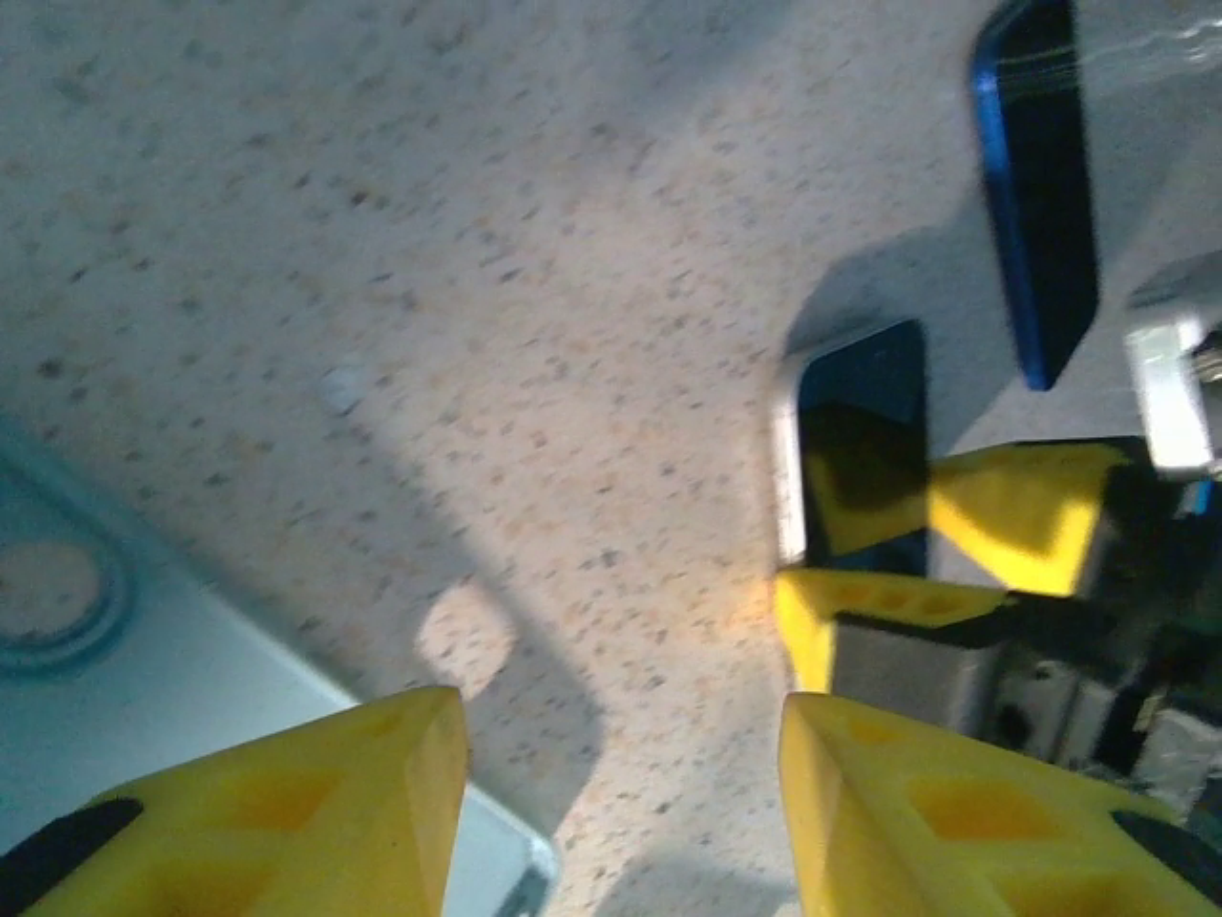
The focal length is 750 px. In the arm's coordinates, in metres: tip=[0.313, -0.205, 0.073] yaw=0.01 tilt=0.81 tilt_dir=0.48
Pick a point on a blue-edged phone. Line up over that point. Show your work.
Blue-edged phone: pixel (1024, 65)
Spot straight below the gripper: (396, 607)
Error right in the picture ≈ 0.231 m
Error up in the picture ≈ 0.148 m
Picture right, in the arm's axes = (cos(yaw), sin(yaw)) = (cos(0.01), sin(0.01)) = (1.000, 0.010)
Picture up, in the arm's axes = (-sin(yaw), cos(yaw)) = (-0.010, 1.000)
Move = error right × picture right + error up × picture up = 0.231 × (1.000, 0.010) + 0.148 × (-0.010, 1.000) = (0.230, 0.150) m
Goal = tip + move = (0.313, -0.205) + (0.230, 0.150) = (0.543, -0.055) m
Distance to move = √(0.230² + 0.150²) = 0.275 m
Lined up before moving (within 0.02 m)? 0.275 ≥ 0.02, so no
